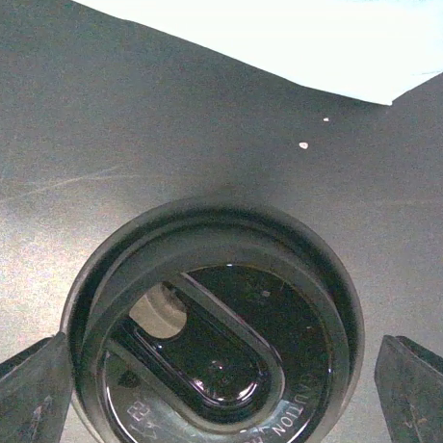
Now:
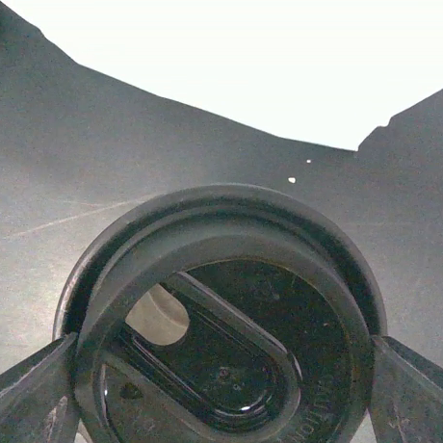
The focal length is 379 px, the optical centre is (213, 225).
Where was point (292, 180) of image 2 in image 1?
[303, 145]
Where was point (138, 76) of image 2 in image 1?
out of view
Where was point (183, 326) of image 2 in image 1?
moved
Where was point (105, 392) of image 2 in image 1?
moved
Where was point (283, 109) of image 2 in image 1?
[293, 44]
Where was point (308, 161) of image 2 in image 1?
[326, 119]
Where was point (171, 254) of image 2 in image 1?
moved
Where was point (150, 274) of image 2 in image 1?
moved
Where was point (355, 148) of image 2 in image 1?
[389, 103]
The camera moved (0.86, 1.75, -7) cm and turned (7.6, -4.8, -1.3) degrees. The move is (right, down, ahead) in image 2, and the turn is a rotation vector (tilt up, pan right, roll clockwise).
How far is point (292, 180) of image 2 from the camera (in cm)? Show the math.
Match in image 1: (303, 145)
Lens distortion: small
Corrected for the turn = (303, 145) rotated by (-7.6, 4.8, 1.3) degrees = (337, 198)
Disparity in x = 337 − 292 = 45 px
Pixels from centre = 337 − 213 = 124 px
Depth = (focal length × move right − pixels from centre × move ahead) ÷ disparity = (379 × 0.86 − 124 × (-7)) ÷ 45 = (325.94 − (-868)) ÷ 45 = 1193.94 ÷ 45 = 26.5 cm
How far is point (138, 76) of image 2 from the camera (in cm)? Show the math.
Match in image 1: out of view, so can't triangulate
Estimated depth ≈ 27.0 cm
